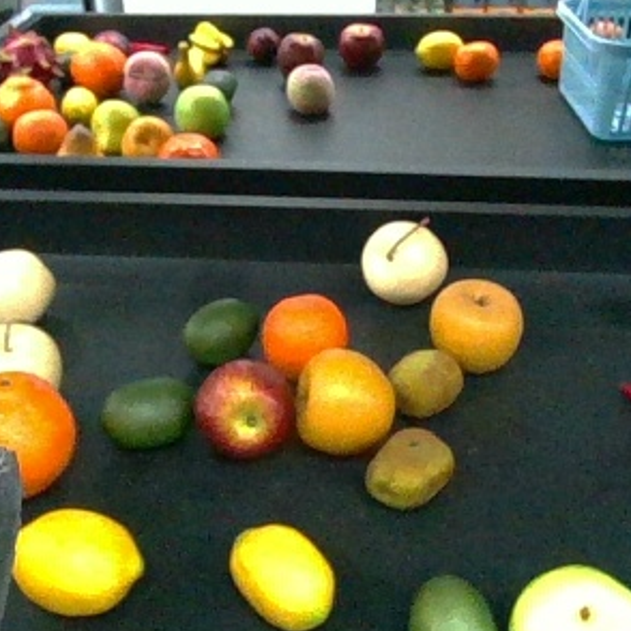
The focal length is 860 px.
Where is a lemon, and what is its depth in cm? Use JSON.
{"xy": [80, 561], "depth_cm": 55.6}
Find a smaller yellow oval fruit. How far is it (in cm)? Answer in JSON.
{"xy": [286, 576], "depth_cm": 55.6}
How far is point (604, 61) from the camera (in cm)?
121.6
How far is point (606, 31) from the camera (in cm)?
142.7
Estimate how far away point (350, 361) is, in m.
0.703
